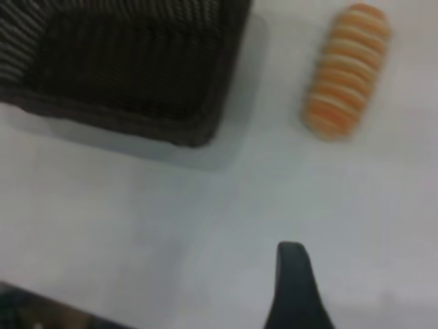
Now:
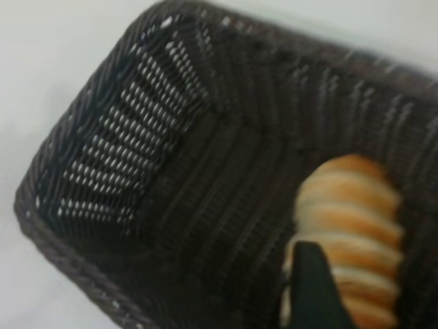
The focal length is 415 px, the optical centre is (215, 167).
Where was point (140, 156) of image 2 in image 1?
[33, 59]
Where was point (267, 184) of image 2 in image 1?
[127, 57]
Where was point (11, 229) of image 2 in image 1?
out of view
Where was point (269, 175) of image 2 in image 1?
[127, 52]
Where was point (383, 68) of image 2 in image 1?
out of view
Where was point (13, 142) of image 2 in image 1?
out of view
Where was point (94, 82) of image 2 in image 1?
out of view
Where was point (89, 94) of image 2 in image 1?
out of view
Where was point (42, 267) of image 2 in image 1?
out of view
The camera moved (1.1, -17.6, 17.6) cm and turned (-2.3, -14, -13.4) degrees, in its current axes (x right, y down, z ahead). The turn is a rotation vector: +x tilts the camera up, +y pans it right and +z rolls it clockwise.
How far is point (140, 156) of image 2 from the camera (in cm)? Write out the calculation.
Same point in image 1: (33, 59)
Lens distortion: small
With the camera's turn undone = (33, 59) rotated by (2.3, 14, 13.4) degrees = (171, 23)
Shift in y = 23 - 156 = -133 px
Pixels from centre = 23 - 167 = -144 px
Depth = (focal length × move down - pixels from centre × move ahead) / shift = (415 × (-17.6) - (-144) × 17.6) / (-133) = (-7304 - (-2534.4)) / (-133) = -4769.6 / (-133) = 35.9 cm
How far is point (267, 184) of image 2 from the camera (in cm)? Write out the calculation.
Same point in image 1: (127, 57)
Lens distortion: small
With the camera's turn undone = (127, 57) rotated by (2.3, 14, 13.4) degrees = (258, 35)
Shift in y = 35 - 184 = -149 px
Pixels from centre = 35 - 167 = -132 px
Depth = (focal length × move down - pixels from centre × move ahead) / shift = (415 × (-17.6) - (-132) × 17.6) / (-149) = (-7304 - (-2323.2)) / (-149) = -4980.8 / (-149) = 33.4 cm
